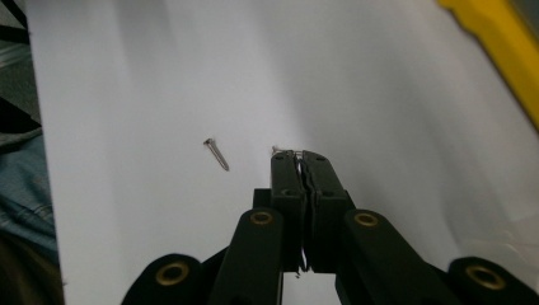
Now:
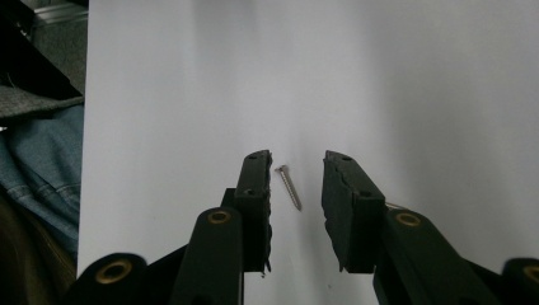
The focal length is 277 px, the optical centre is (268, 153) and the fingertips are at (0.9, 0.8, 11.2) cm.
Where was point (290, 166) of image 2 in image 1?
[216, 139]
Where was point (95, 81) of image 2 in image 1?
[49, 100]
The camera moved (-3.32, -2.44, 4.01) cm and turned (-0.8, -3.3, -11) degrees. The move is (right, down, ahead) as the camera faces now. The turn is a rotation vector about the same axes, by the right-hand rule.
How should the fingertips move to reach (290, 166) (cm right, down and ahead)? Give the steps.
Same point in image 1: (216, 139)
Lens distortion: small
Without the rotation = (216, 139) rotated by (0.8, 3.3, 11) degrees = (236, 127)
Parallax in x = 236 − 290 = -54 px
Pixels from centre = 236 − 268 = -32 px
Depth = (focal length × move right − pixels from centre × move ahead) ÷ parallax = (277 × (-3.32) − (-32) × 4.01) ÷ (-54) = (-919.64 − (-128.32)) ÷ (-54) = -791.32 ÷ (-54) = 14.7 cm
Right of the camera = (x − centre x) × depth ÷ focal length = (290 − 268) × 14.7 ÷ 277 = 1.2 cm
Down from the camera = (y − centre y) × depth ÷ focal length = (166 − 153) × 14.7 ÷ 277 = 0.7 cm
Offset = (right, down, depth) − fingertips = (1.2, 0.7, 14.7) − (0.9, 0.8, 11.2) = (0.3, -0.1, 3.5) cm
Would closing now pinch that exact spot? no
